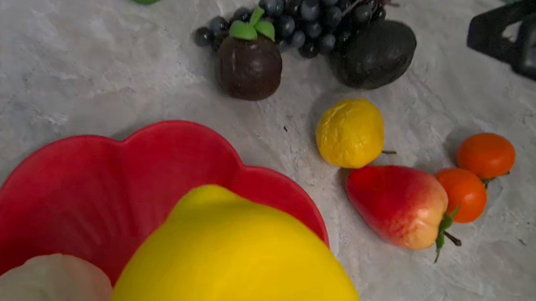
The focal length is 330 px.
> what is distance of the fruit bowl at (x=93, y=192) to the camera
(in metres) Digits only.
0.232
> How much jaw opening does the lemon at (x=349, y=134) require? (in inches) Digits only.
2.1
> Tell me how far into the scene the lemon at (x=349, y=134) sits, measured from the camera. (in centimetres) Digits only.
25.8
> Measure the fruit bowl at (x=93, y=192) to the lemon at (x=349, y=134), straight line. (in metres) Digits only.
0.196
